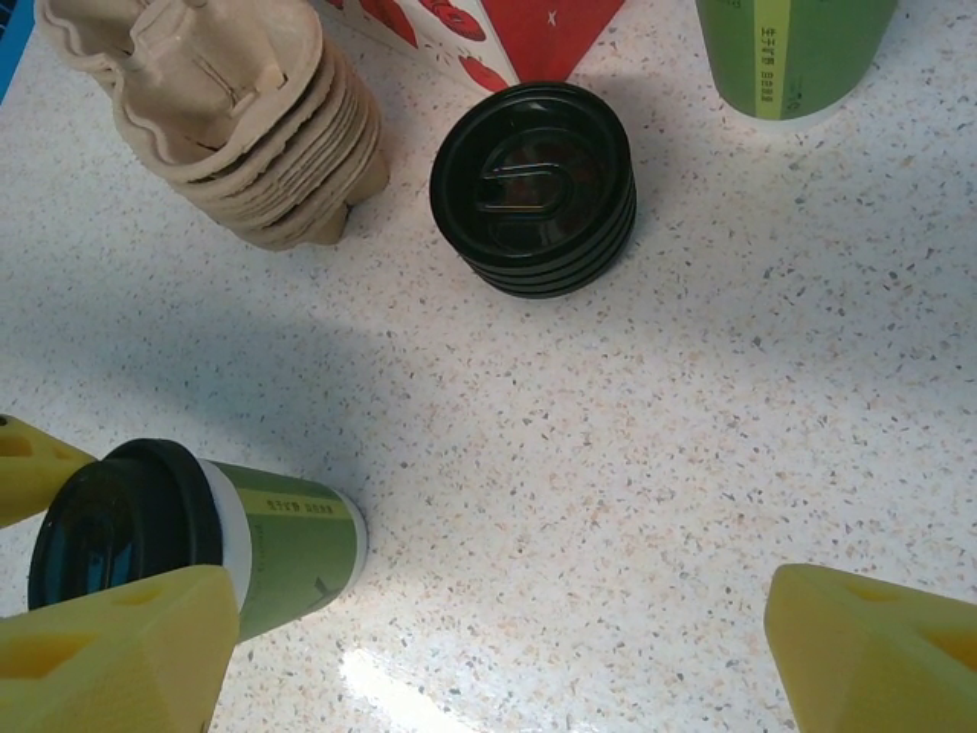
Input: vector from the fingertips to the cup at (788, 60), camera axes (x right, y down, z forward), in centimetres?
Output: (11.1, -15.3, 13.0)
Input: Tell me where the black lid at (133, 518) is, measured from the fingertips: x, y, z in centimetres, camera axes x right, y down, z forward.
Output: (-12.0, 1.4, 10.4)
